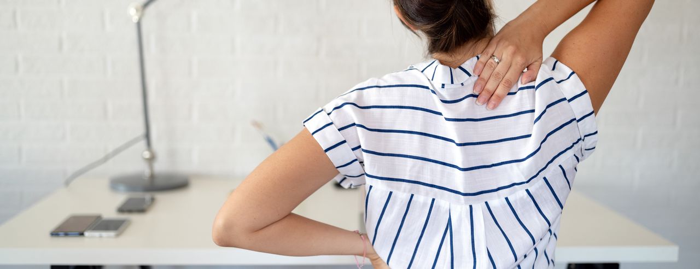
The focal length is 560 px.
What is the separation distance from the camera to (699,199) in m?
2.02

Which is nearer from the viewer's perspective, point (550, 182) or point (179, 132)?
point (550, 182)

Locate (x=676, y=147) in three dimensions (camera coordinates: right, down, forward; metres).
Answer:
(1.14, 0.04, 1.96)

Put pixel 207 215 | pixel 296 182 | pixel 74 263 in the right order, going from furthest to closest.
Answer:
pixel 207 215 → pixel 74 263 → pixel 296 182

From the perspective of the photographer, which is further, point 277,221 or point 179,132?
point 179,132

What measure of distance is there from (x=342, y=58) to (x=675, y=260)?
3.56ft

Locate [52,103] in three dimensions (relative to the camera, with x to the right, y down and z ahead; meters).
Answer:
(-0.98, -0.10, 1.84)

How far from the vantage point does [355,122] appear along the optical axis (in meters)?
0.77

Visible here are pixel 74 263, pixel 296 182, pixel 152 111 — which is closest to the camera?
pixel 296 182

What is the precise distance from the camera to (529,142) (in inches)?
31.2

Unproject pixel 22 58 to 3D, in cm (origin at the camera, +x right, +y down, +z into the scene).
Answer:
(-105, -24, 180)

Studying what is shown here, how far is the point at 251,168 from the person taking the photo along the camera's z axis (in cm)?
192

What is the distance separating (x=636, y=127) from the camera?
6.31 feet

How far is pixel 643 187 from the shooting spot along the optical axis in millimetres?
1991

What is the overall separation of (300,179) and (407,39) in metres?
1.13

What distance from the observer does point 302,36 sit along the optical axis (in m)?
1.81

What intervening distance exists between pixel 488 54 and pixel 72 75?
1472 mm

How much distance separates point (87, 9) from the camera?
1.77 metres

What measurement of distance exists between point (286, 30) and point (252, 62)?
0.50 feet

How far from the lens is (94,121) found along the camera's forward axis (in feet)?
6.09

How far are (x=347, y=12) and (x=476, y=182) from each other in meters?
1.12

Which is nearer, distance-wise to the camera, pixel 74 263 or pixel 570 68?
pixel 570 68

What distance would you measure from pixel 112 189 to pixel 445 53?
4.14 ft
